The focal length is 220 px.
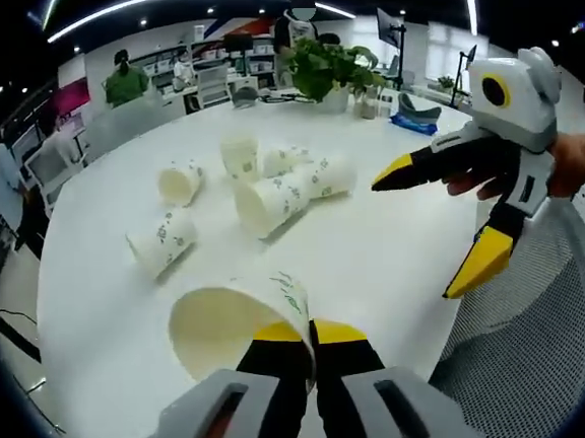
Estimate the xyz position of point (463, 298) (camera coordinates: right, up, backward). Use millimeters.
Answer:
(216, -103, -196)

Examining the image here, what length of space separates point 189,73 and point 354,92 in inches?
140.13

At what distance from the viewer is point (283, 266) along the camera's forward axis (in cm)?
24.9

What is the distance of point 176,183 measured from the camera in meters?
0.316

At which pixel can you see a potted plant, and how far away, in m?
[327,68], 0.574 m

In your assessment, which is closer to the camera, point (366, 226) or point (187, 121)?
point (366, 226)

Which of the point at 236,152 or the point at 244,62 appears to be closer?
the point at 236,152

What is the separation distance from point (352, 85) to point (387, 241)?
2.211ft

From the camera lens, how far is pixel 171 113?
82.98 inches

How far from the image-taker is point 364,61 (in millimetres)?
582

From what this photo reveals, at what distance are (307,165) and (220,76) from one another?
3019mm

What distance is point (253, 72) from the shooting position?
433.7 cm

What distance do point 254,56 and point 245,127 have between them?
5149mm

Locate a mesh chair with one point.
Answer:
[545, 351]

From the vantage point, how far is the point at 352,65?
582 mm

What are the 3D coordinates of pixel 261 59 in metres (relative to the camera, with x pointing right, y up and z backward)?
(-0.853, 4.006, -4.290)

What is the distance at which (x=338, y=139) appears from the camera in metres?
0.530

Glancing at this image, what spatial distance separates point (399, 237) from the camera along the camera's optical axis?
0.270m

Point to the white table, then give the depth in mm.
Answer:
[383,248], 259 mm

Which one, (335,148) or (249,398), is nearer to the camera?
(249,398)
